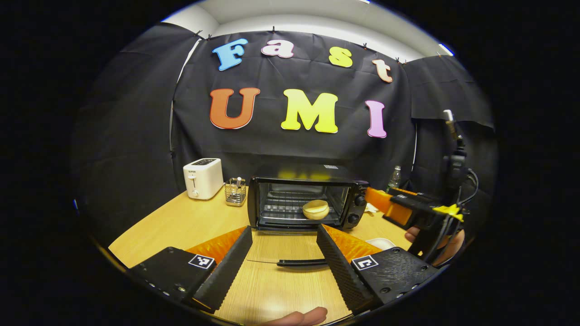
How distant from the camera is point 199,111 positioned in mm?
746

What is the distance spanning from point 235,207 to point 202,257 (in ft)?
1.683

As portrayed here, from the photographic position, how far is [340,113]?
832mm

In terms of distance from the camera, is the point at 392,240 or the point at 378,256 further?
the point at 392,240

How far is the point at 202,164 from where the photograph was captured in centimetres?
55.9

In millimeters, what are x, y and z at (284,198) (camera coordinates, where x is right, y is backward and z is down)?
(-13, -568, 147)

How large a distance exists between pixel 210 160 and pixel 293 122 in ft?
1.750

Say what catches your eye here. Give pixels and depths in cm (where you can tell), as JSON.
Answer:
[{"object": "electric oven", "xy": [305, 203]}, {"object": "wall cloth", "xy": [136, 136]}, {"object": "toaster", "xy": [203, 178], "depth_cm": 52.3}]

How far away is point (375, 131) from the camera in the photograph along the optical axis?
2.774ft

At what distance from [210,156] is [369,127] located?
3.508 ft

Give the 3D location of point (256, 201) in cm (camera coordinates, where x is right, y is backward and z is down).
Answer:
(-8.8, -38.3, 11.1)

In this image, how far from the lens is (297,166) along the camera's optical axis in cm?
53.9

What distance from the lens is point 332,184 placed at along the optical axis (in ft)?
1.240

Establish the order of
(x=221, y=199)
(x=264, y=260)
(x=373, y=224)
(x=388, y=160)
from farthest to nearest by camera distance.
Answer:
(x=388, y=160)
(x=221, y=199)
(x=373, y=224)
(x=264, y=260)

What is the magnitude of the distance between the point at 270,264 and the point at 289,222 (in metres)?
0.165

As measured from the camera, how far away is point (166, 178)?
0.711 m

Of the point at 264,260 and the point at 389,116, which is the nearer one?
the point at 264,260

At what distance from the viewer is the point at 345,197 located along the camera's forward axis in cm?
40.3
